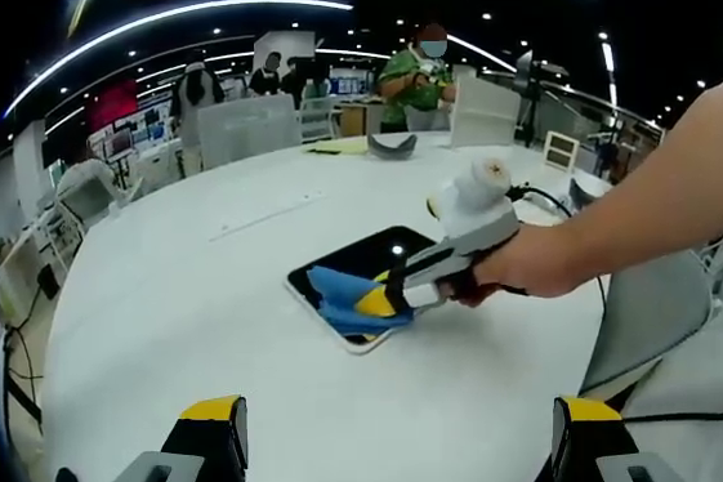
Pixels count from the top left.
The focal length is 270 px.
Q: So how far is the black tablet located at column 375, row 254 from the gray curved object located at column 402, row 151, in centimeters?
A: Best guess: 60.4 cm.
